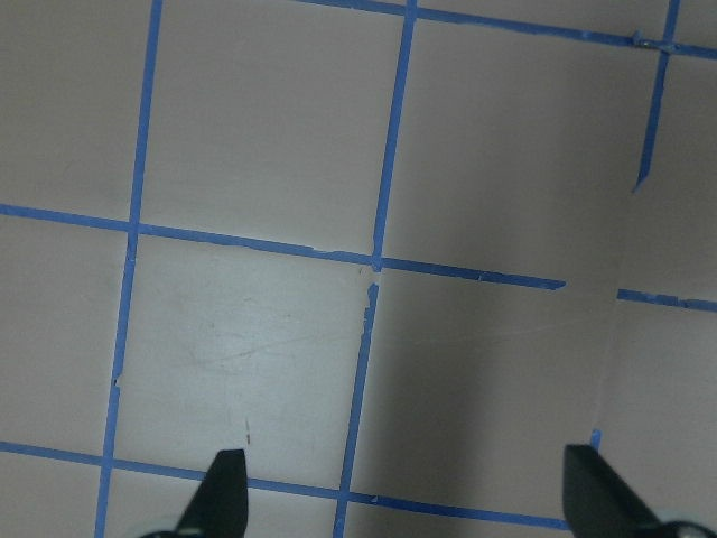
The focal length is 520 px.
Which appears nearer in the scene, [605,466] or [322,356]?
[605,466]

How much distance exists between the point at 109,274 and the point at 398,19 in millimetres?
370

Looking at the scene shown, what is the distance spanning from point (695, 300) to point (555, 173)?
0.611 feet

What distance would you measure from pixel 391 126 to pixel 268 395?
28.9 cm

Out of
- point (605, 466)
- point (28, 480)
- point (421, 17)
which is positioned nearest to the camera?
point (605, 466)

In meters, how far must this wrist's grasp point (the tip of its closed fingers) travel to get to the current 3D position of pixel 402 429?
0.372

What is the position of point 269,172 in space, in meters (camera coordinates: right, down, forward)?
(-0.089, -0.095, 0.500)

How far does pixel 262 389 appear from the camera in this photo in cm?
51.6

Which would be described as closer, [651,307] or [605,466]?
[605,466]

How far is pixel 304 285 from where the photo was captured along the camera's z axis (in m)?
0.508

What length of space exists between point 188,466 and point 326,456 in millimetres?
139

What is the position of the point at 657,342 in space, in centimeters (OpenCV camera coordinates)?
(29.0, 7.0, 50.9)

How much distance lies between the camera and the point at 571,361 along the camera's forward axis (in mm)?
511

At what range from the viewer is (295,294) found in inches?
20.02

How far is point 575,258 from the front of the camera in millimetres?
503

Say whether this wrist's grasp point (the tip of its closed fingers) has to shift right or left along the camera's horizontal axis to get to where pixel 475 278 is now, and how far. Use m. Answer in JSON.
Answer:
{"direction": "right", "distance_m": 0.099}

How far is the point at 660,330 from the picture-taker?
1.665 ft

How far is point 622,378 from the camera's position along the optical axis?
51.2cm

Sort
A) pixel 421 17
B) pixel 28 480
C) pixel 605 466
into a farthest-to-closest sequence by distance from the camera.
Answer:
pixel 28 480 → pixel 421 17 → pixel 605 466

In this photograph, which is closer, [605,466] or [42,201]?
[605,466]

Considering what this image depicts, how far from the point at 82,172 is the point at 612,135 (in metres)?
0.510

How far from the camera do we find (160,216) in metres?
0.504

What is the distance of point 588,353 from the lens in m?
0.510

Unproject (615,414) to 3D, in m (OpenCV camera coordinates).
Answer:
(0.252, 0.142, 0.514)

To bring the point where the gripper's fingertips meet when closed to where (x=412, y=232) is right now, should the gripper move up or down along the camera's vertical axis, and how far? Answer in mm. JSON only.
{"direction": "up", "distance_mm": 95}

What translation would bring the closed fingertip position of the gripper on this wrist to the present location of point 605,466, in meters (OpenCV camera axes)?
(0.048, -0.009, -0.031)

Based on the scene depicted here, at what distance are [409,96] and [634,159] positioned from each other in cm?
22.3
